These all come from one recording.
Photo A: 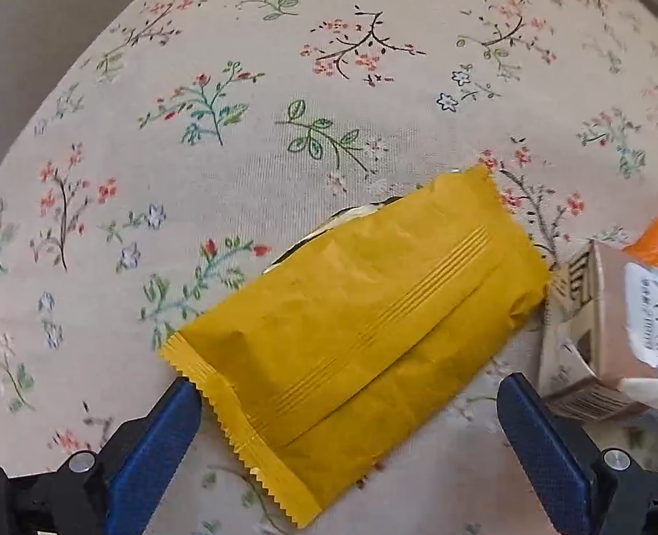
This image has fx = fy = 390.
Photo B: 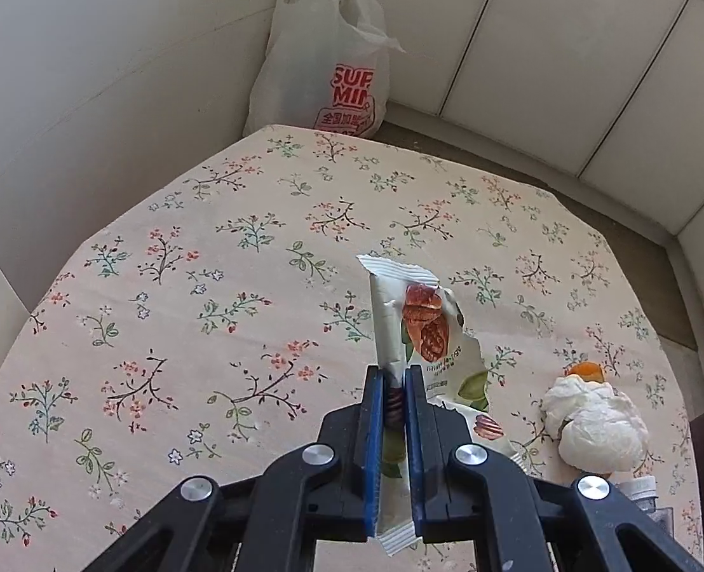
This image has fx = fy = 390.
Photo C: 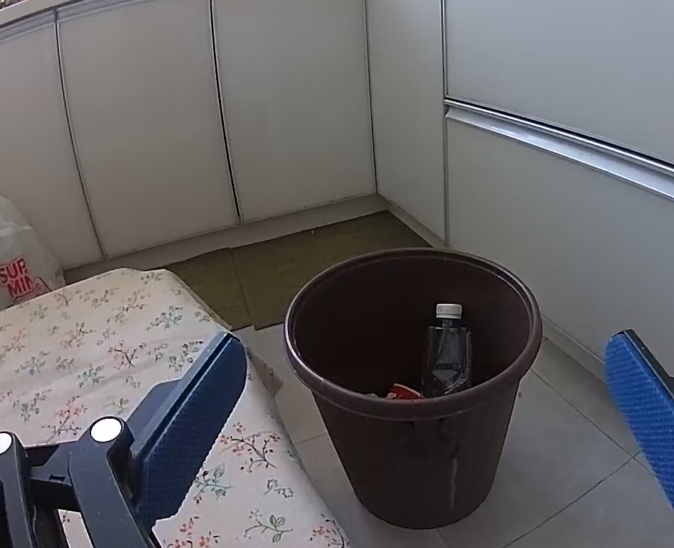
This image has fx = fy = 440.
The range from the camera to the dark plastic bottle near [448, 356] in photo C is 52.8 centimeters.
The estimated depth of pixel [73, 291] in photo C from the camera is 61.6 centimeters.
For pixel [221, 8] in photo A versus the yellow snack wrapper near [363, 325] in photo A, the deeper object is pixel [221, 8] in photo A.
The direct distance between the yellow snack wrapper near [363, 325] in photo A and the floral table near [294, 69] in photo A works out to 11.5 centimeters.
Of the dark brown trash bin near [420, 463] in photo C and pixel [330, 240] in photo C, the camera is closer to the dark brown trash bin near [420, 463] in photo C.
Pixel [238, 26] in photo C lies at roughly 94.9 centimeters from the camera.
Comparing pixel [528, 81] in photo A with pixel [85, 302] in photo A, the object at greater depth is pixel [528, 81] in photo A.
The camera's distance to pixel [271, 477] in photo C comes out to 32.8 centimeters.
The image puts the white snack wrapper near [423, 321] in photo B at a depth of 13.2 centimeters.
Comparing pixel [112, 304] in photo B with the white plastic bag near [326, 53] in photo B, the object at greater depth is the white plastic bag near [326, 53] in photo B.
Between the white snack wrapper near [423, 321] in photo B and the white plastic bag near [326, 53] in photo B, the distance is 67.7 centimeters.
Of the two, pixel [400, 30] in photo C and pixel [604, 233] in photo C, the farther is pixel [400, 30] in photo C.
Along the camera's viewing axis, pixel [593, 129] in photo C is 46.9 centimeters out.
